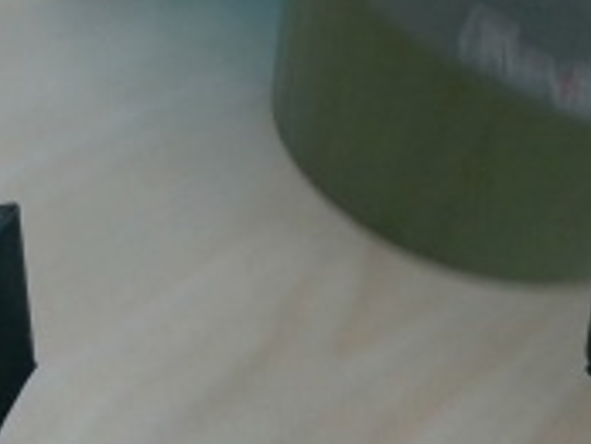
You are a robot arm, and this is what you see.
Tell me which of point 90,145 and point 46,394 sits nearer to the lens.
Point 46,394 is closest.
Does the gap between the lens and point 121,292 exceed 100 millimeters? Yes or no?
yes
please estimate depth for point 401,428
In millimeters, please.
Roughly 227 millimeters.
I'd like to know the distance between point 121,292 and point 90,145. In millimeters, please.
Best guess: 71 millimeters.
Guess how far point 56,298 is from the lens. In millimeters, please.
Somewhere near 234 millimeters.
